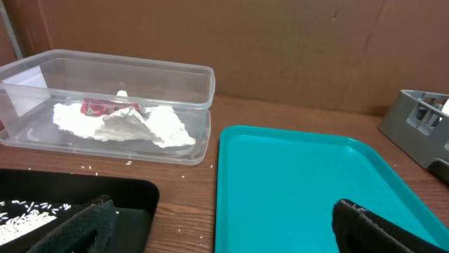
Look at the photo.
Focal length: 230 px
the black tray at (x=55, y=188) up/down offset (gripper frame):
Down 10.8 centimeters
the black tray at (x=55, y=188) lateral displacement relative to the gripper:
Left 19.8 centimeters
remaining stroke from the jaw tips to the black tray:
13.3 centimeters
